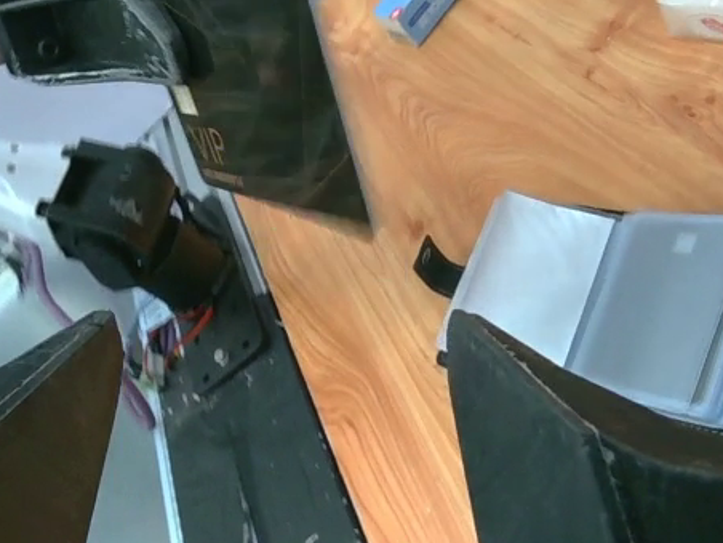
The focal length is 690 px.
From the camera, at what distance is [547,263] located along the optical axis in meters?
0.368

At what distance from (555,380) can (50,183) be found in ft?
1.382

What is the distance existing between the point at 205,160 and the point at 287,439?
11.01 inches

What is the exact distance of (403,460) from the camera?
0.376m

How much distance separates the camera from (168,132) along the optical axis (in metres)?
0.752

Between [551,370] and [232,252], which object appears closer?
[551,370]

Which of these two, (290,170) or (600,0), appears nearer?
(290,170)

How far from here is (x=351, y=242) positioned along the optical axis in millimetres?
485

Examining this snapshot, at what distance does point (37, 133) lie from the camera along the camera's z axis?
722mm

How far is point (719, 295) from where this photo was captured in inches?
12.27

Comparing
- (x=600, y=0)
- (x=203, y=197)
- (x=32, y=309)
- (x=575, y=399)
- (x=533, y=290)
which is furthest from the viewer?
(x=32, y=309)

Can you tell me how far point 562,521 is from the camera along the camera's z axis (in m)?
0.090

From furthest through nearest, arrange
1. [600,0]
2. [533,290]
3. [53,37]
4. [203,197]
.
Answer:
1. [203,197]
2. [600,0]
3. [533,290]
4. [53,37]

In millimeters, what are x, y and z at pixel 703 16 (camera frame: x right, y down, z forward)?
(179, -134, 378)

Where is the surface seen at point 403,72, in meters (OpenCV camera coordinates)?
(0.032, -0.157, 0.545)

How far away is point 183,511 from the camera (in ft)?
1.458

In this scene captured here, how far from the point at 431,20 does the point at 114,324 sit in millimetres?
470

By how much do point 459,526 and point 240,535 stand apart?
139mm

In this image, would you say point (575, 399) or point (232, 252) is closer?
point (575, 399)

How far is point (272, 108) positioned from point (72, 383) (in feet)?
0.227

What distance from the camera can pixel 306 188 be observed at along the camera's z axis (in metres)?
0.147

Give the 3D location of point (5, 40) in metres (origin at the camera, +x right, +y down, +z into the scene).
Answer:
(-0.109, -0.070, 0.196)

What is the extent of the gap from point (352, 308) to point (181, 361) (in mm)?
156
